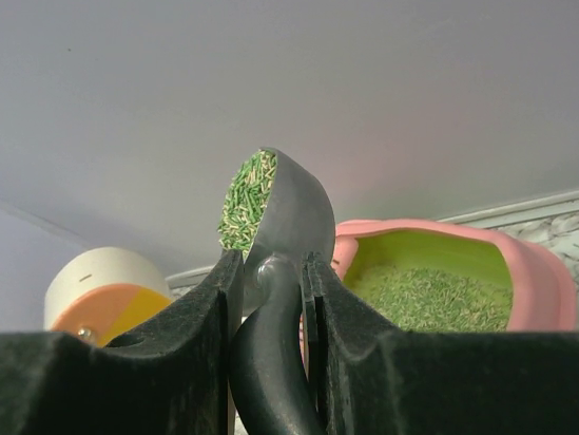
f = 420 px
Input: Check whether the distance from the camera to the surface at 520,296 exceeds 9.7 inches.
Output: yes
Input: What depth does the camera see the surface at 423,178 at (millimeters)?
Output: 574 millimeters
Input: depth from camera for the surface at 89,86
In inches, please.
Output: 21.3 inches
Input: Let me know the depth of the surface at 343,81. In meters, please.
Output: 0.465 meters
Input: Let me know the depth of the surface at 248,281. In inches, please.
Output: 6.1 inches
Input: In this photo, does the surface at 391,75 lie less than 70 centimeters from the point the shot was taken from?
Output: yes
